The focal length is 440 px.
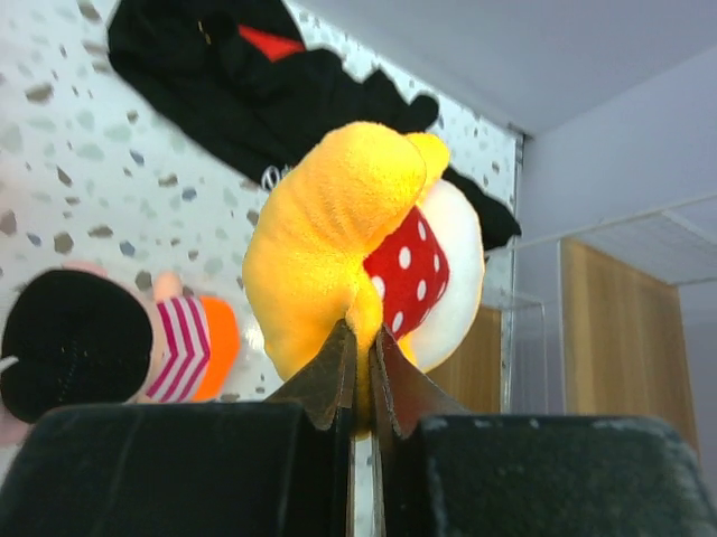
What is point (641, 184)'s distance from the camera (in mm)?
600

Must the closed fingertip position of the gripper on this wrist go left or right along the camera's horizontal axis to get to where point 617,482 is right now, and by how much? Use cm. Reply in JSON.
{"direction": "right", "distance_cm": 1.9}

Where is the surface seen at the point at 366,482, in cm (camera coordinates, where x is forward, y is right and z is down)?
(49.0, -0.1, 23.2)

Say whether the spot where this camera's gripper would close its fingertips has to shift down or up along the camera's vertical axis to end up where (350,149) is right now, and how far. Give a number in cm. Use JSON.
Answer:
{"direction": "up", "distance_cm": 5.4}

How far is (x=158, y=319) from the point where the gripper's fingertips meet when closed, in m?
0.257

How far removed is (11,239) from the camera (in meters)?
0.360

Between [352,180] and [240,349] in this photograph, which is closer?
[352,180]

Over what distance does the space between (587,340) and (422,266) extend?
0.235 m

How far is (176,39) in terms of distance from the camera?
43.3 cm

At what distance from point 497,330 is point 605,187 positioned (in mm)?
266

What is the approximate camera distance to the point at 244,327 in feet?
1.479

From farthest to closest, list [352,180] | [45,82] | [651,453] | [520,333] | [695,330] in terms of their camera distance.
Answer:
[520,333] > [695,330] > [45,82] > [352,180] > [651,453]

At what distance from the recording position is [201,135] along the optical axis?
45.4cm

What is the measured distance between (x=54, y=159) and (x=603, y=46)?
0.670 meters

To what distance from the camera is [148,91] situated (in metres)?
0.435

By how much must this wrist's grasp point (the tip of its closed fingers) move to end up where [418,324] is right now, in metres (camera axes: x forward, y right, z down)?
(0.026, 0.022, 0.002)

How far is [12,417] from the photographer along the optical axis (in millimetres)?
302

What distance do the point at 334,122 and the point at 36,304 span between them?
323mm

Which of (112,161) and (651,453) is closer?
(651,453)

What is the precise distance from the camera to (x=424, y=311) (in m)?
0.169

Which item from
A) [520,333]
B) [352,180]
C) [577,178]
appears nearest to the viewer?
[352,180]

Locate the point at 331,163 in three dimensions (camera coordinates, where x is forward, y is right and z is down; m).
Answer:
(0.126, -0.010, -0.032)

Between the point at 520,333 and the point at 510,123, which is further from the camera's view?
the point at 510,123

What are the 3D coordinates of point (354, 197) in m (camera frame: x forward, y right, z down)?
(0.125, -0.004, -0.022)

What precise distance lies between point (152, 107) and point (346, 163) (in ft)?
1.324

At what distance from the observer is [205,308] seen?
14.65 inches

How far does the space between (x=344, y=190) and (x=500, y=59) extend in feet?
2.051
